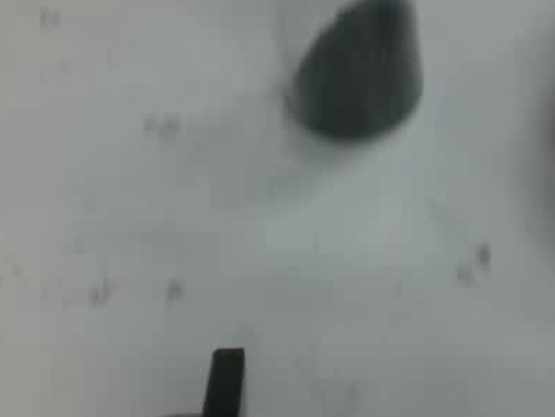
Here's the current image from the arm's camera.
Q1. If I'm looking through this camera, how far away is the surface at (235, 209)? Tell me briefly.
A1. The distance from the camera to the surface at (235, 209) is 39.3 cm.

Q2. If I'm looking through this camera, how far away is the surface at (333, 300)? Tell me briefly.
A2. The distance from the camera to the surface at (333, 300) is 35.5 cm.

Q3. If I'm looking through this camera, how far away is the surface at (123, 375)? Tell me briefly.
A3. The distance from the camera to the surface at (123, 375) is 35.6 cm.

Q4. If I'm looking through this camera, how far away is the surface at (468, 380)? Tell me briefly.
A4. The distance from the camera to the surface at (468, 380) is 32.3 cm.

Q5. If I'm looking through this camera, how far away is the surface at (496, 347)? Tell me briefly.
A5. The distance from the camera to the surface at (496, 347) is 32.8 cm.

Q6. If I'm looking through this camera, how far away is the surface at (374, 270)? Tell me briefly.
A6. The distance from the camera to the surface at (374, 270) is 35.9 cm.

